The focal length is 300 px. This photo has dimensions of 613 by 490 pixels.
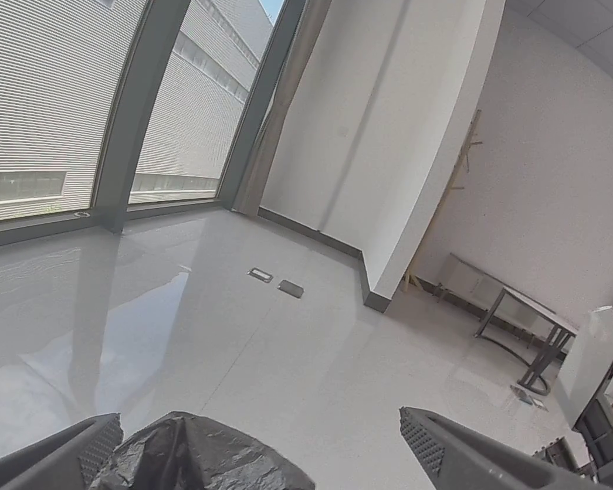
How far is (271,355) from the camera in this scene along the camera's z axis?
910mm

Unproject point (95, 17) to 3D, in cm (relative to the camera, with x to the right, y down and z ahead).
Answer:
(-73.8, -88.0, 80.4)

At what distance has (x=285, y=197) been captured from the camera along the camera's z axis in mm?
2938

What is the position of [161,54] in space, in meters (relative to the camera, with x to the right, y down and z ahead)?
(-0.569, -0.811, 1.052)

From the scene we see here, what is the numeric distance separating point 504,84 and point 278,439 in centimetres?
314.6

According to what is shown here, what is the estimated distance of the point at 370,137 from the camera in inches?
107.88

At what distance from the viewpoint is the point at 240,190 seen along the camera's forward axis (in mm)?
2657

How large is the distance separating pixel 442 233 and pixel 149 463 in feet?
9.308

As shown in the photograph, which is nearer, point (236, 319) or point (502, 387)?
point (236, 319)

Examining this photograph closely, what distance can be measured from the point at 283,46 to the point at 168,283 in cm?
230.3

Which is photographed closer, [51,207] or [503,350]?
[51,207]

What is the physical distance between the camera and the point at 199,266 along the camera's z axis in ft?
4.244

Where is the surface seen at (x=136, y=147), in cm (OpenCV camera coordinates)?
(-72.3, -43.8, 115.8)

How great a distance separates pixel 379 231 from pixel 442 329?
33.81 inches

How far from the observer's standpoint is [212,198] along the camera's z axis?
8.159 ft

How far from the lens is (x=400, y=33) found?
8.144ft

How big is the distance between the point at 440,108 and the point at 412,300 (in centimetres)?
139.4

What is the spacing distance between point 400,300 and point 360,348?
107.4 cm

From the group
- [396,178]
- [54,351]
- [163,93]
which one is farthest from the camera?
[396,178]

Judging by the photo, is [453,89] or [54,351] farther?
[453,89]

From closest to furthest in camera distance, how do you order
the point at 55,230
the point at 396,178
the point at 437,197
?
the point at 55,230
the point at 437,197
the point at 396,178

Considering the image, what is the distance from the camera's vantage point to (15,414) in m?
0.334

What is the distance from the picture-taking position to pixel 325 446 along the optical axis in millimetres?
644
